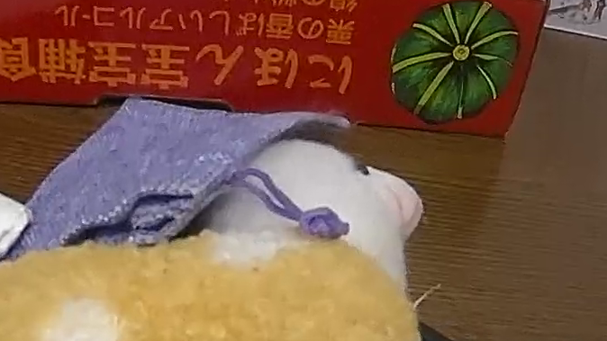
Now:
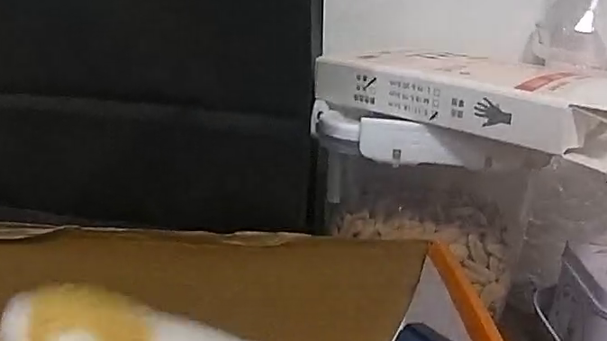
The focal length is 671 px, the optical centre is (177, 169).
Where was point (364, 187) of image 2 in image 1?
out of view
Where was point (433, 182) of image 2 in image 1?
out of view
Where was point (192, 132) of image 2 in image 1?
out of view
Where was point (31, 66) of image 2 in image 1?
out of view
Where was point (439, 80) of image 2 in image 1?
out of view
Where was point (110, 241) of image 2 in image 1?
out of view
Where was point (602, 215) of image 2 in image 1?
out of view
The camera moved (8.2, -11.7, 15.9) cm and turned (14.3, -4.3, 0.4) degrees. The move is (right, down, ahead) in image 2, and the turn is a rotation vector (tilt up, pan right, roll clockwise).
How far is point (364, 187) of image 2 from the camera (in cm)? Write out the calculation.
Match in image 1: out of view, so can't triangulate
Estimated depth ≈ 31.4 cm
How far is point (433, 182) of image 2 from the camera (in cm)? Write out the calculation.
Match in image 1: out of view, so can't triangulate
Estimated depth ≈ 30.0 cm
